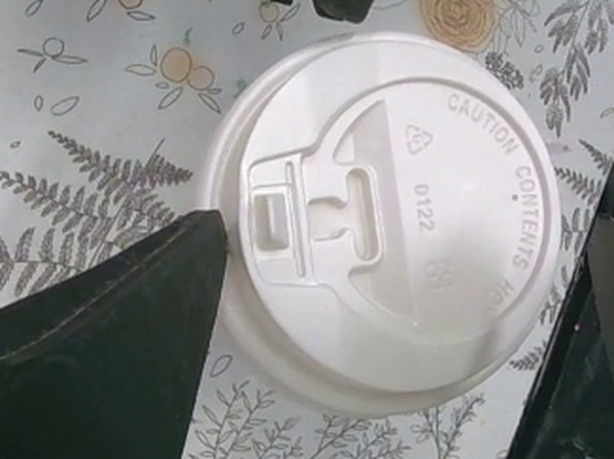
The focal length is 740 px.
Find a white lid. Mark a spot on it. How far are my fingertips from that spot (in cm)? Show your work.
Where the fingertips would meet: at (407, 232), depth ≈ 14.9 cm
White lid: at (393, 193), depth ≈ 16.3 cm
Forward = object depth − fingertip depth = 16.3 − 14.9 = 1.4 cm
Right of the fingertips ≈ -0.3 cm
Down from the fingertips ≈ -0.7 cm
Total distance = √(forward² + right² + down²) = √(1.4² + (-0.3)² + (-0.7)²) = 1.6 cm
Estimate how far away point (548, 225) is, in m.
0.18
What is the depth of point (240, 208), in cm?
15.2
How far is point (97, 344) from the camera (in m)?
0.09
